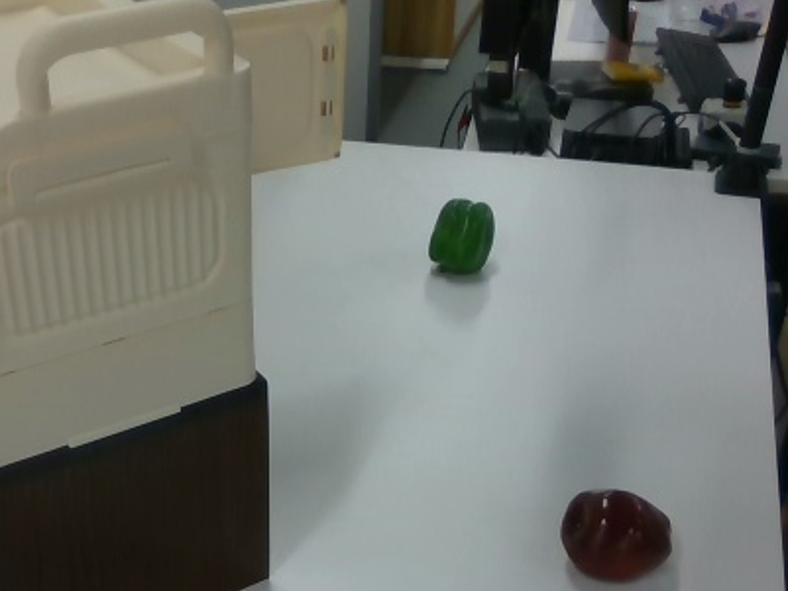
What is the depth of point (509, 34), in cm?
103.1
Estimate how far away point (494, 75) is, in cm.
107.2
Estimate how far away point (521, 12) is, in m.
1.06
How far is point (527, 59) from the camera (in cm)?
115.0
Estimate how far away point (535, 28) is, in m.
1.13
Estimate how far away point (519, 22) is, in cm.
105.2
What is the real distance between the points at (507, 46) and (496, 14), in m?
0.03
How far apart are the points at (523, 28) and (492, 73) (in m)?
0.04
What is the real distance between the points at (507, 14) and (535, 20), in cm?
12.1
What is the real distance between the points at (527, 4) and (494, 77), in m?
0.07
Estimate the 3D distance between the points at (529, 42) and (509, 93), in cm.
9.6
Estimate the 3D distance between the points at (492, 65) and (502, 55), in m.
0.02
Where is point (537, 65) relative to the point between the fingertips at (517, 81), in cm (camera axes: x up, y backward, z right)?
2.3, -2.7, 2.5
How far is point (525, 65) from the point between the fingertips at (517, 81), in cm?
4.4
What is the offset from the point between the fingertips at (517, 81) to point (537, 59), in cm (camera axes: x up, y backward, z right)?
2.8, -2.4, 2.5
